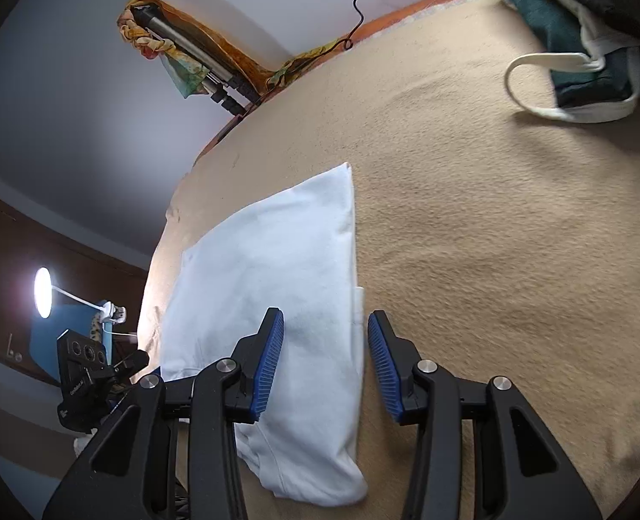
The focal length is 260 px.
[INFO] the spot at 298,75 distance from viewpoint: 0.329 m.
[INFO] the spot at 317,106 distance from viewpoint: 0.242 m.
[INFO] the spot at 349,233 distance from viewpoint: 0.152 m.
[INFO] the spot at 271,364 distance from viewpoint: 0.097 m.
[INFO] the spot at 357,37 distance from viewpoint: 0.268 m.
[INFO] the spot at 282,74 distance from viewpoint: 0.342 m.
